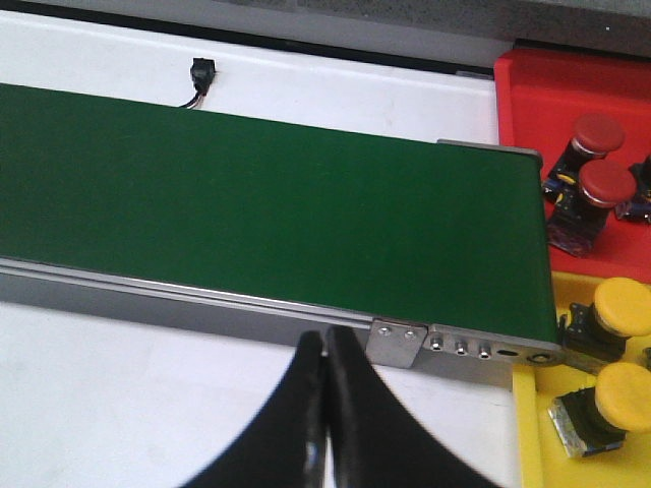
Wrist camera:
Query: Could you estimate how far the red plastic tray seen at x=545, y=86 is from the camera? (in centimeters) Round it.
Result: 51
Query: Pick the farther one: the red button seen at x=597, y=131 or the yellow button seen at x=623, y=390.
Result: red button
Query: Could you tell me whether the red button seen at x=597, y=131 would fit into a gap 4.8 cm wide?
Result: yes
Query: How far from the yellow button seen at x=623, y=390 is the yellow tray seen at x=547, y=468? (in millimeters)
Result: 80
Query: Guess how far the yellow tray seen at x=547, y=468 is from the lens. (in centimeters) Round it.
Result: 32
